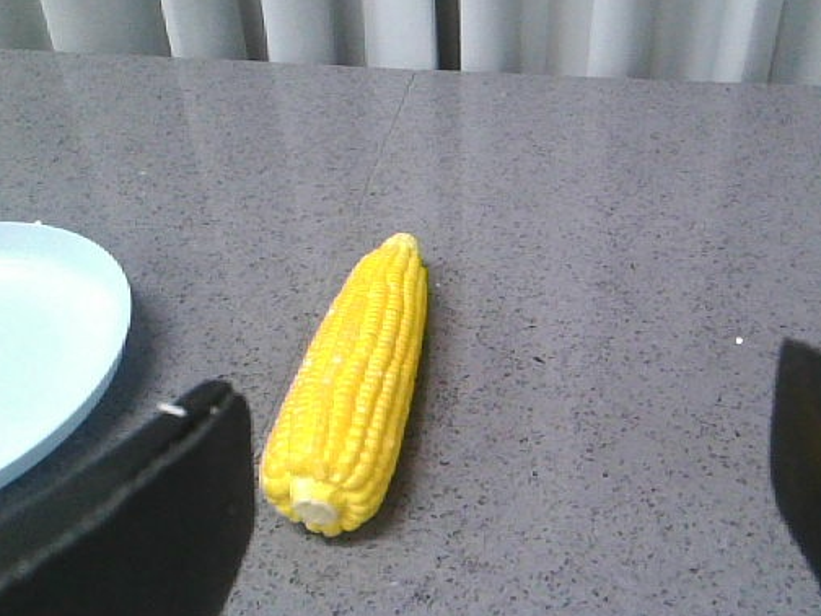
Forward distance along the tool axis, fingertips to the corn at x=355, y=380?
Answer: 0.19m in the pointing direction.
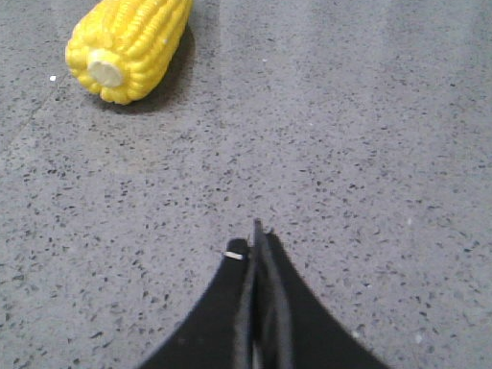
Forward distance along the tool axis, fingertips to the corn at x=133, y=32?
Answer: 0.15m in the pointing direction.
